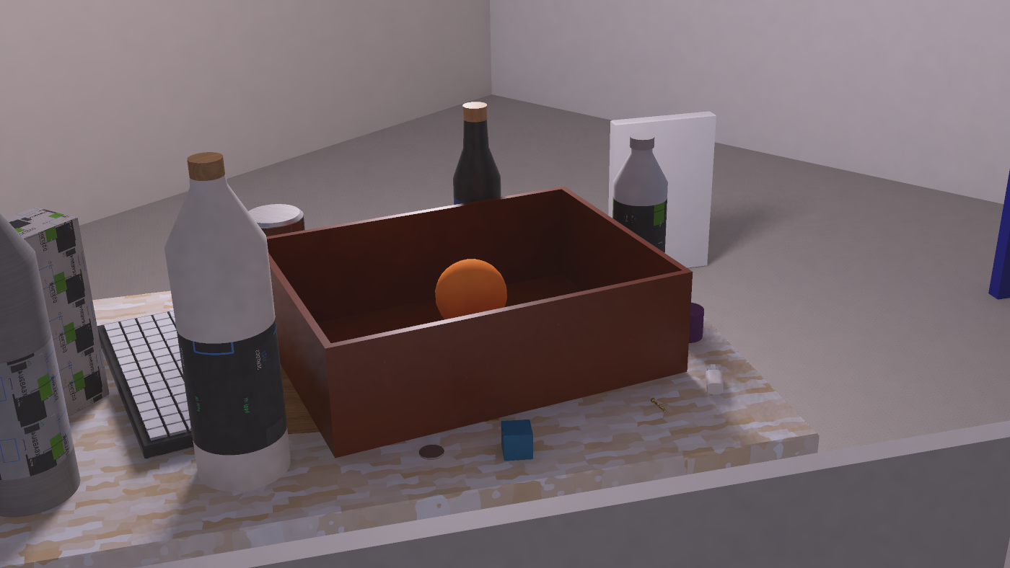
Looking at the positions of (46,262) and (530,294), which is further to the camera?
(530,294)

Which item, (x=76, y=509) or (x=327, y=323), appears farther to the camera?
(x=327, y=323)

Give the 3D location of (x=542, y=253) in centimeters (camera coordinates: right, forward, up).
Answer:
(4.9, 149.0, 3.9)

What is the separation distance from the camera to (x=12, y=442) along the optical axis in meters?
1.019

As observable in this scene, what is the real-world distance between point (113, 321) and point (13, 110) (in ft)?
9.221

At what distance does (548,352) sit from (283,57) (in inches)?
148.29

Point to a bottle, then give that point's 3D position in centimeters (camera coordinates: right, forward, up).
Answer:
(226, 334), at (-24.3, 101.4, -4.4)

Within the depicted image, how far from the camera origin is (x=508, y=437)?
1109 mm

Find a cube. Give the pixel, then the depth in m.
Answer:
(516, 440), 1.111 m

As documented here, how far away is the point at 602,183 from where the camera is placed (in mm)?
4516

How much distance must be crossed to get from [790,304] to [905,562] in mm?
2684

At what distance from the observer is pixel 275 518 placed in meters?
1.041

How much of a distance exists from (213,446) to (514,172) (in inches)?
143.69

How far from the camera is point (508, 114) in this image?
17.758 feet

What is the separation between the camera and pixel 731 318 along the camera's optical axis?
3420mm

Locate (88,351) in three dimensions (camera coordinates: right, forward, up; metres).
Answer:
(-0.435, 1.213, -0.070)

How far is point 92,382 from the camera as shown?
1226 millimetres

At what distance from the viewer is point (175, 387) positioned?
1.226 m

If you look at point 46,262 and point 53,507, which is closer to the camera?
point 53,507
